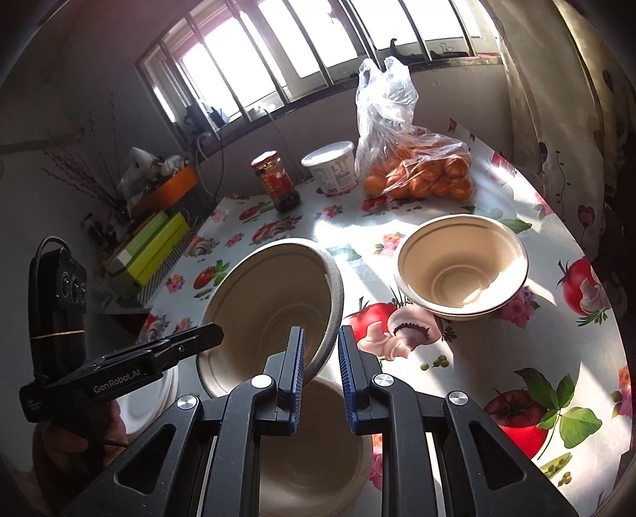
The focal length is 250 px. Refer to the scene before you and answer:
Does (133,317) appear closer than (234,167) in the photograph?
No

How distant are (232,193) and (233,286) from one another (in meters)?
0.643

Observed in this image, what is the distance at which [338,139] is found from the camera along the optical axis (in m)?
0.622

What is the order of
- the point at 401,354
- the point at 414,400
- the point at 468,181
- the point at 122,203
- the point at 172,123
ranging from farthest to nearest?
the point at 122,203, the point at 172,123, the point at 468,181, the point at 401,354, the point at 414,400

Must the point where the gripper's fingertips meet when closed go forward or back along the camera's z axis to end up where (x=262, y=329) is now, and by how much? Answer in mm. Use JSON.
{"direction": "forward", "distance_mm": 72}

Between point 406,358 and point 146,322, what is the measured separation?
52.9cm

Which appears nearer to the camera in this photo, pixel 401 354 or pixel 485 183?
pixel 401 354

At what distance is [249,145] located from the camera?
0.685 meters

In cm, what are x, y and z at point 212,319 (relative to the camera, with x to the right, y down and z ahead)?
(-8.9, 4.2, 19.2)

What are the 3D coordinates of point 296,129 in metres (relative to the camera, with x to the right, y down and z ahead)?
(-0.060, -0.413, 0.626)

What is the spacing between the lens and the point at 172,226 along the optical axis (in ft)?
2.227

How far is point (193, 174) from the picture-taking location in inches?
29.74

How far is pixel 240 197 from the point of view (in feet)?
2.473

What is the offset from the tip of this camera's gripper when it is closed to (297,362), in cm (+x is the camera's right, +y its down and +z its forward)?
(-0.9, 0.0, -3.5)

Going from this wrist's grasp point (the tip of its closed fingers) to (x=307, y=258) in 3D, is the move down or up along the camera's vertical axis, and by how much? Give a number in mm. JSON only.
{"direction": "up", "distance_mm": 46}

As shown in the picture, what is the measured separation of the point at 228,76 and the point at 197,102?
146 millimetres

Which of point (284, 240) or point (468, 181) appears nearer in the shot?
point (284, 240)

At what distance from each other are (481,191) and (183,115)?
96.9 cm

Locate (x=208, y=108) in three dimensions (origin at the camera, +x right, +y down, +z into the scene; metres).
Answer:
(-0.379, -0.563, 0.649)

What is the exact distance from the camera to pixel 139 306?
1.866 feet

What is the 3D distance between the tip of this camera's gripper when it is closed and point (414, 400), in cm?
7.0

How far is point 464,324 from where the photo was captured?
0.198 metres

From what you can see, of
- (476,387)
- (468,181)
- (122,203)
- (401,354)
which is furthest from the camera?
(122,203)

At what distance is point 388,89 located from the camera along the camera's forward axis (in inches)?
9.83

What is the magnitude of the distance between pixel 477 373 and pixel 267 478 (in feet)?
0.684

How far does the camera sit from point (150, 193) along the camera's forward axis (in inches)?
26.34
